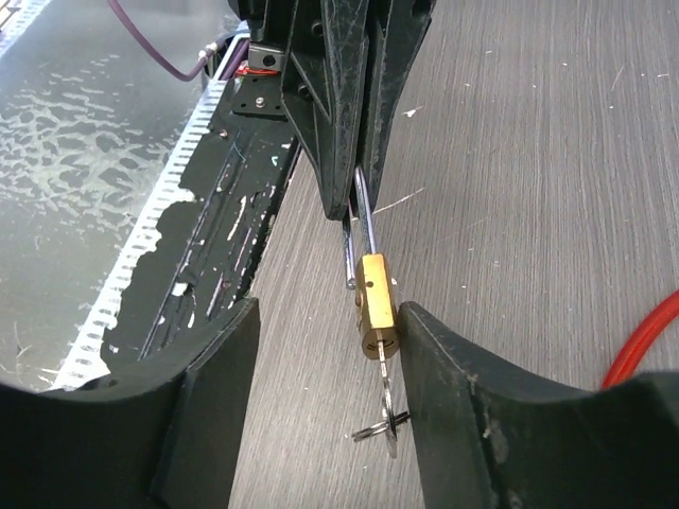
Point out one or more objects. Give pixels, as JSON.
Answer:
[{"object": "key", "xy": [388, 422]}]

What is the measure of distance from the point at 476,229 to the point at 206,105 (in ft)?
1.074

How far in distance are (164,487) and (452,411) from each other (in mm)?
56

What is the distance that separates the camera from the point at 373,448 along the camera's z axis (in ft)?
0.936

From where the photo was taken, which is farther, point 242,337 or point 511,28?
point 511,28

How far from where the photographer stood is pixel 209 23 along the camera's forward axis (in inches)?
21.64

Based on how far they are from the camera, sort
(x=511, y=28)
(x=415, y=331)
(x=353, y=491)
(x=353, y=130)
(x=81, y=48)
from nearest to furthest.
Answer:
(x=415, y=331) → (x=353, y=130) → (x=353, y=491) → (x=511, y=28) → (x=81, y=48)

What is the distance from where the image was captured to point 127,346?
13.52 inches

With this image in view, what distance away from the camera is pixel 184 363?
87 mm

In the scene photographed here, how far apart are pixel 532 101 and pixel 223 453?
1.421ft

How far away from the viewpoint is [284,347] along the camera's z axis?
0.328 m

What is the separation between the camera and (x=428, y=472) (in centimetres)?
10.5

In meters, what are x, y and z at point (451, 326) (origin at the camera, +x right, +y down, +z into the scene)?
(0.090, 0.051, 0.318)

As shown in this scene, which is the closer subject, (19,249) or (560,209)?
(560,209)

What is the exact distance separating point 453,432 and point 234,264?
0.309 meters

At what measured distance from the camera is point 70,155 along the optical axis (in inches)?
18.25

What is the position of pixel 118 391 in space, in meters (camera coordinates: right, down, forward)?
(-0.035, 0.021, 0.067)

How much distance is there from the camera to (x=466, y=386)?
76mm
